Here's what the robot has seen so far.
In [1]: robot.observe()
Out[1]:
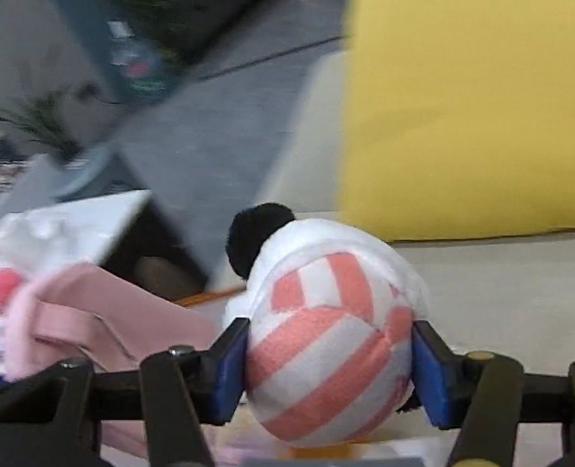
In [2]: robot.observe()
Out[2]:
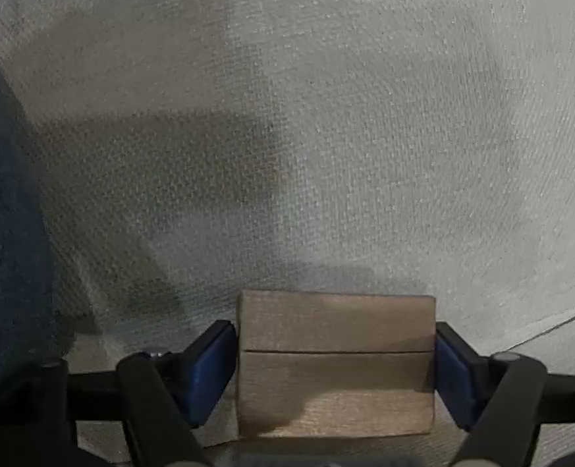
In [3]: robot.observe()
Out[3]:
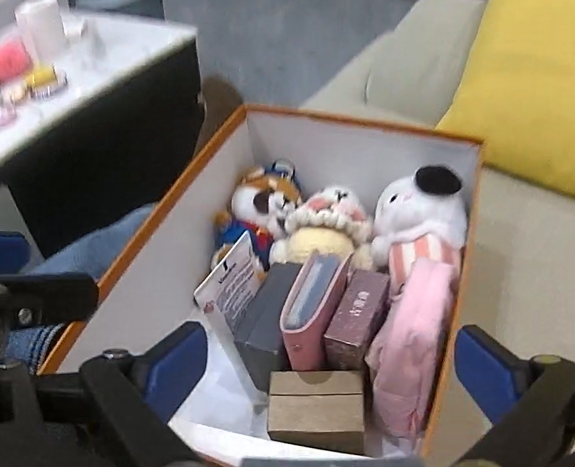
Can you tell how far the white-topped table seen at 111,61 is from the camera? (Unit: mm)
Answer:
809 millimetres.
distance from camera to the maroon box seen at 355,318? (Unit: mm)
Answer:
297 millimetres.
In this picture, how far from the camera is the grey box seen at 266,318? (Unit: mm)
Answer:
311 millimetres.
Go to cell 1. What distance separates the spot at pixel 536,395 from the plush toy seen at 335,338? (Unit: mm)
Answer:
49 millimetres.
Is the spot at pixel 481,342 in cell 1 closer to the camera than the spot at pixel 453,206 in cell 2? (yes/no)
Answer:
No.
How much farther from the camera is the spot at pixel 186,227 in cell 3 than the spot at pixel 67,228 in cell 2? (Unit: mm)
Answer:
210 millimetres.
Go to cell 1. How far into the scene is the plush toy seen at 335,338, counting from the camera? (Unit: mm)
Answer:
113 millimetres.
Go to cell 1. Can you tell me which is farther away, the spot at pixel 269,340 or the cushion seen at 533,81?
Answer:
The cushion seen at 533,81.
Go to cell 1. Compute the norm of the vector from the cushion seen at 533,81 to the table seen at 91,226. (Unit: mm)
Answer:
865 millimetres.
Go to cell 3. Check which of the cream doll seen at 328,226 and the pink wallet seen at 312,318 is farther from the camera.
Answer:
The cream doll.
